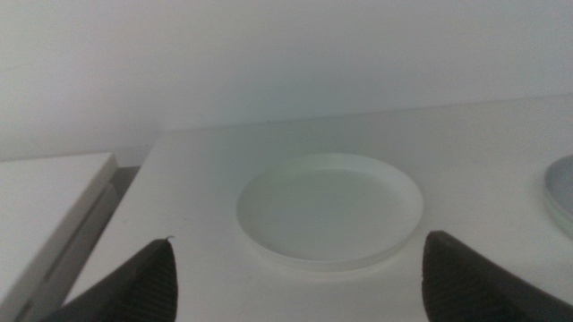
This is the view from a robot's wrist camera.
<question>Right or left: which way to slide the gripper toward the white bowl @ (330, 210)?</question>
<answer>Hmm, right.</answer>
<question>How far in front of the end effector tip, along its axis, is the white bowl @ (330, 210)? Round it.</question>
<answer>10 in in the pointing direction.</answer>
